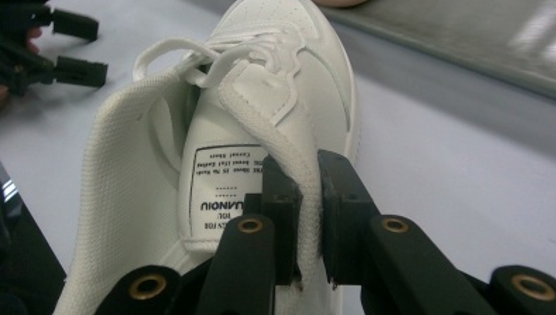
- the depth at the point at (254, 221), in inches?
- 2.9 in.
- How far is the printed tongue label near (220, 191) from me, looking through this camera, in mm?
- 115 mm.
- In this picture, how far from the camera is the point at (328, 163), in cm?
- 9.9 cm.
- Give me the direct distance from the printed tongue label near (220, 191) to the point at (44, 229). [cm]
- 18.8 cm.
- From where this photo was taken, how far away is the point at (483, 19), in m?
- 0.242 m.
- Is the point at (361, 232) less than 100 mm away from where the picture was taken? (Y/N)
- Y.
